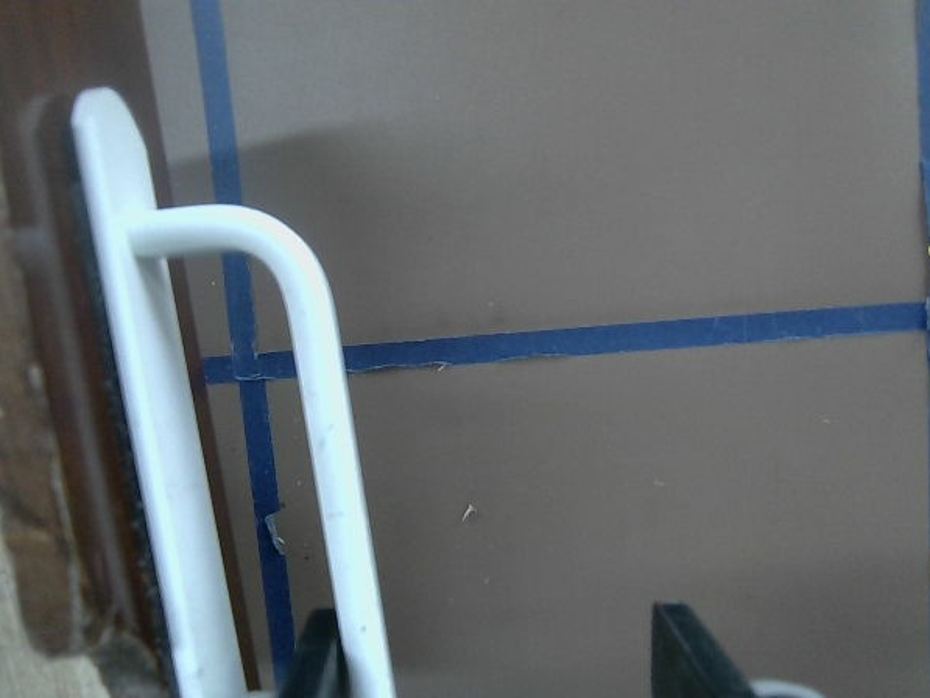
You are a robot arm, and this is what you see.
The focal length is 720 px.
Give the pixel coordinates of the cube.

not found

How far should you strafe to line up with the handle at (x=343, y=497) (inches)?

left: 1.2 inches

